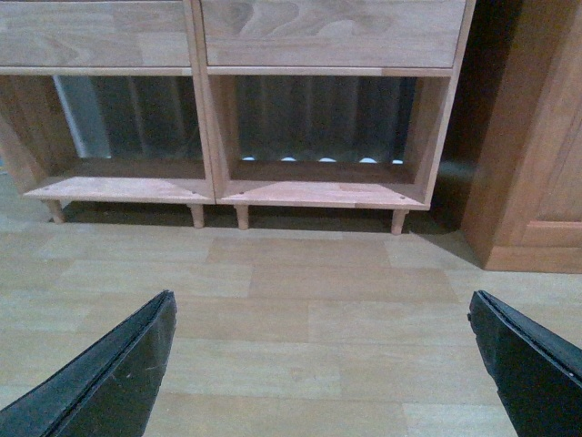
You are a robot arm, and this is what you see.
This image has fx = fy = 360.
### Give a pixel on a shelf, and its distance along the optical axis in cm. It may not be in the frame, in which case answer null.
(219, 191), 105.7 centimetres

### how far away is the surface at (425, 325) from the camera in this shot
78.4 centimetres.

### What's the camera depth reading for the surface at (401, 69)?
83.8 centimetres.

### Which one is farther, camera-wise: the surface at (75, 243) or the darker wooden cabinet? It may not be in the frame, in which case answer null.
The surface at (75, 243).

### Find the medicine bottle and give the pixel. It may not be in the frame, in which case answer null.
null

